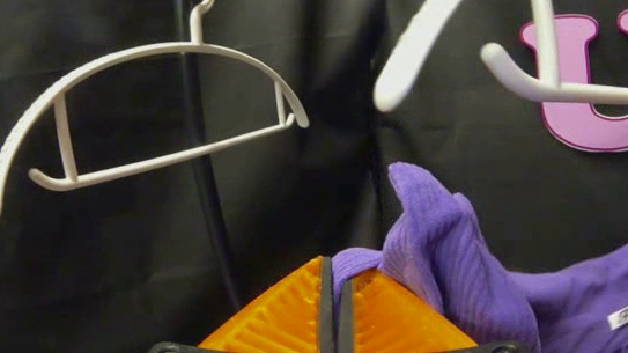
Query: Does pixel (146,109) fall at a range of less than 200 millimeters from the camera? Answer in JSON.
Result: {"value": false}
Query: Does pixel (109,86) fall at a range of less than 820 millimeters from the camera? Answer in JSON.
Result: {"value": true}
Query: Does pixel (193,75) fall at a range of less than 100 millimeters from the camera? Answer in JSON.
Result: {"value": false}
Query: Does pixel (545,124) fall at a range of less than 1200 millimeters from the camera? Answer in JSON.
Result: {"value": true}
Query: Does pixel (32,107) fall at a range of less than 370 millimeters from the camera? Answer in JSON.
Result: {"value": true}
Query: Does pixel (50,70) fall at a range of less than 210 millimeters from the camera? Answer in JSON.
Result: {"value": false}
Query: Checking: how far is pixel (37,114) from my camera right now in millimetres? No need to be exact. Answer in JSON.
Result: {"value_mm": 158}
